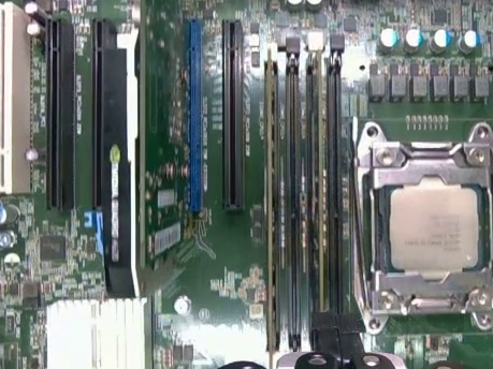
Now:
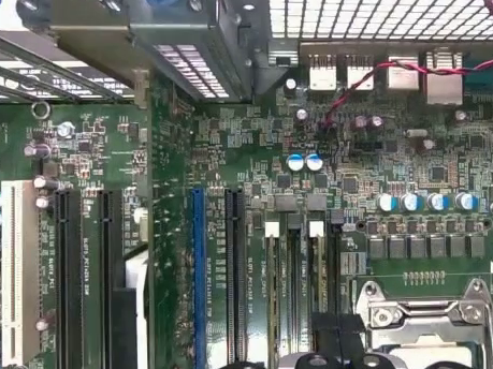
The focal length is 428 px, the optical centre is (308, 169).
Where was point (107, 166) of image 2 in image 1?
[102, 3]
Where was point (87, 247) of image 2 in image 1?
[80, 84]
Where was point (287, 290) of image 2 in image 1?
[285, 133]
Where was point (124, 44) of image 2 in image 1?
out of view
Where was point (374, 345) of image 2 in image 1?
[376, 187]
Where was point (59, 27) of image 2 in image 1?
out of view
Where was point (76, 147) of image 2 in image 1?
out of view
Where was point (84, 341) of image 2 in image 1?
[75, 181]
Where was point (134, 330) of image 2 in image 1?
[125, 91]
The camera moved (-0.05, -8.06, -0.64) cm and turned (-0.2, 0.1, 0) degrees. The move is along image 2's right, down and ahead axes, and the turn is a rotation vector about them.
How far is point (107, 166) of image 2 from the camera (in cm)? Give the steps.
Same point in image 1: (102, 3)
Lens distortion: small
Corrected for the turn = (102, 3) rotated by (0.2, -0.1, 0) degrees = (101, 1)
Parallax in y = 1 − 166 = -165 px
Pixels from centre = 1 − 169 = -168 px
Depth = (focal length × move down − pixels from centre × move ahead) ÷ parallax = (428 × (-8.06) − (-168) × (-0.64)) ÷ (-165) = (-3449.68 − 107.52) ÷ (-165) = -3557.2 ÷ (-165) = 21.6 cm
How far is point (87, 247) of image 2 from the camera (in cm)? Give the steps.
Same point in image 1: (80, 84)
Lens distortion: small
Corrected for the turn = (80, 84) rotated by (0.2, -0.1, 0) degrees = (79, 82)
Parallax in y = 82 − 247 = -165 px
Pixels from centre = 82 − 169 = -87 px
Depth = (focal length × move down − pixels from centre × move ahead) ÷ parallax = (428 × (-8.06) − (-87) × (-0.64)) ÷ (-165) = (-3449.68 − 55.68) ÷ (-165) = -3505.36 ÷ (-165) = 21.2 cm
